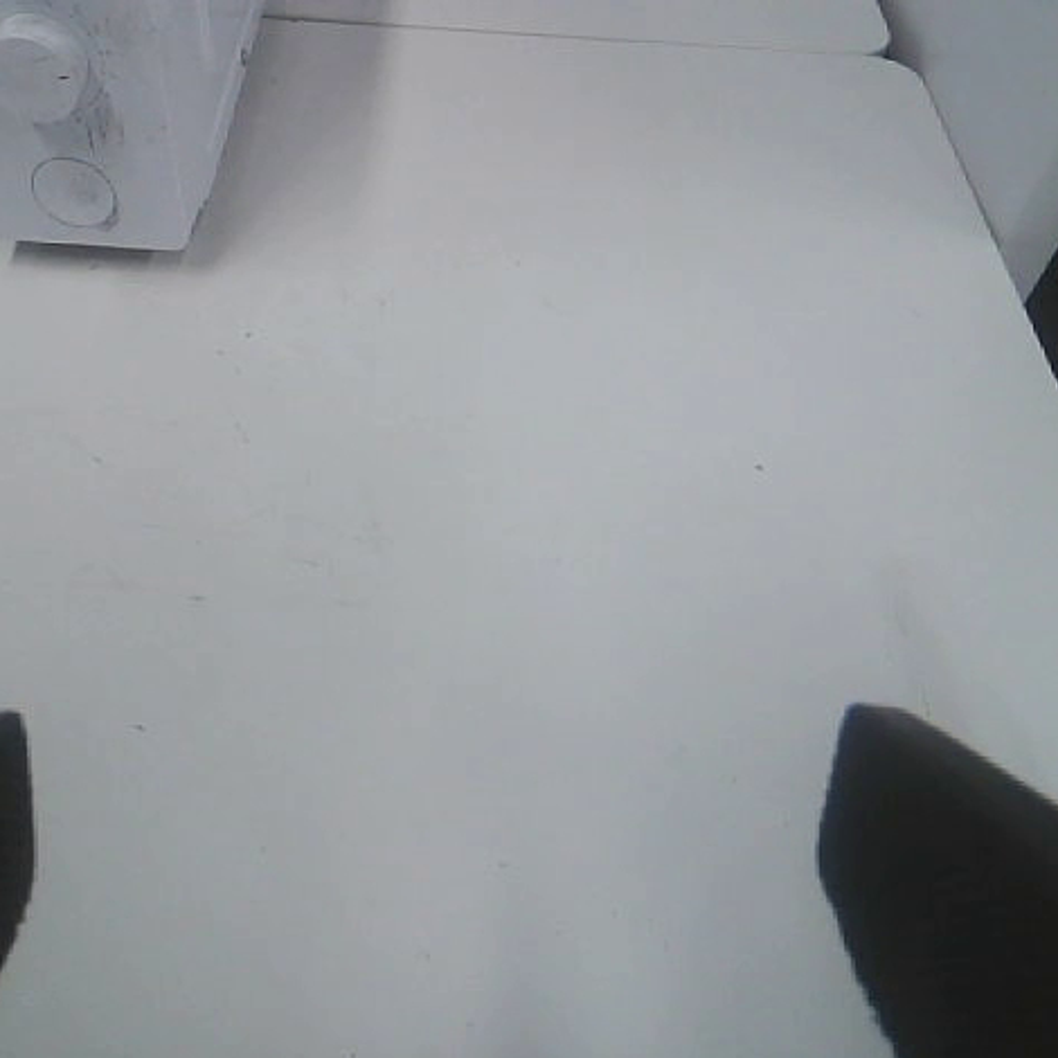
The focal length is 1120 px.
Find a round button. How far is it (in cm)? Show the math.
Pixel: (73, 190)
Edges: (32, 192), (113, 192)
Span in pixels = 113 − 32 = 81 px
Physical span ≈ 3.6 cm
Depth = focal length × physical span / span in pixels = 1120 × 3.6 / 81 = 49.8 cm
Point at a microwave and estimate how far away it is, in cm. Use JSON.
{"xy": [77, 113], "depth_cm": 46.6}
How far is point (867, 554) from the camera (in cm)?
45.2
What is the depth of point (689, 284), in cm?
55.7
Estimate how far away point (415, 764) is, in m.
0.384
